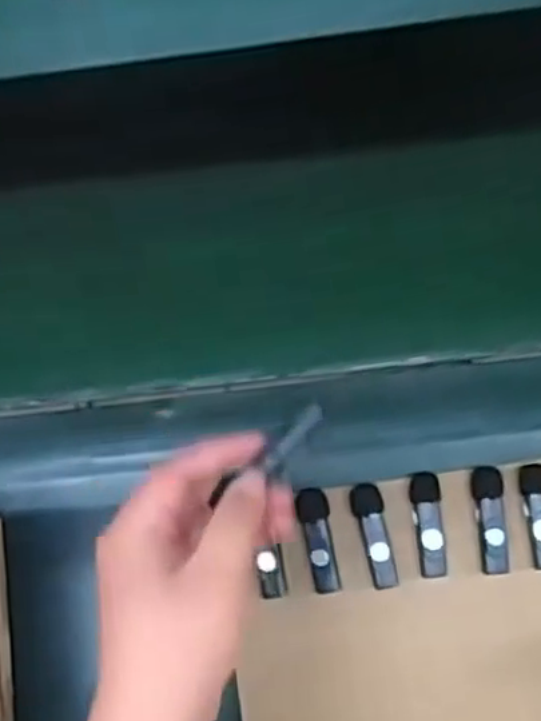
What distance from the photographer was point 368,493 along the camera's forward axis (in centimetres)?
54.8

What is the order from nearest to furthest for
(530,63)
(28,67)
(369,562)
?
(369,562), (530,63), (28,67)

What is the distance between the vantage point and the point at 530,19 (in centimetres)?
78.8

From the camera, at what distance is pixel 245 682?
533mm

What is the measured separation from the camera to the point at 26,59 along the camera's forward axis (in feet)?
2.896

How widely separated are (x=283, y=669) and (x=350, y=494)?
0.378 feet

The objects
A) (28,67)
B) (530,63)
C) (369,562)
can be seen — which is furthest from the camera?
(28,67)

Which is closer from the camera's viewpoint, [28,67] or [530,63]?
[530,63]

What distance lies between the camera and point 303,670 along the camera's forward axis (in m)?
0.532

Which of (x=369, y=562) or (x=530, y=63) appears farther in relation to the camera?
(x=530, y=63)

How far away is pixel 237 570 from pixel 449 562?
0.222 meters

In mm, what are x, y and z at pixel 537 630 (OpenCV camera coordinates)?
(161, 163, 524)

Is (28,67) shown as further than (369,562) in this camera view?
Yes

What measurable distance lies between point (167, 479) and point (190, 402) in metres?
0.216

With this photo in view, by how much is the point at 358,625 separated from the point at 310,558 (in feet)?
0.167

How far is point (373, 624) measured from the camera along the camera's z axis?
0.536 metres

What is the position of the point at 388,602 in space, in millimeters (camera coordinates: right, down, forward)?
(72, 149, 536)

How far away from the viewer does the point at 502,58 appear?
803 millimetres

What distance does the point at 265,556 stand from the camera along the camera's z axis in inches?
21.21

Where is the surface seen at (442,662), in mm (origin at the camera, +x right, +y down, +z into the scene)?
(105, 185, 529)

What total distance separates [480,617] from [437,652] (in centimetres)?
3.4

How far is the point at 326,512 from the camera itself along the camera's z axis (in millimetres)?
545

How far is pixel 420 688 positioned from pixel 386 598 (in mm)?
58
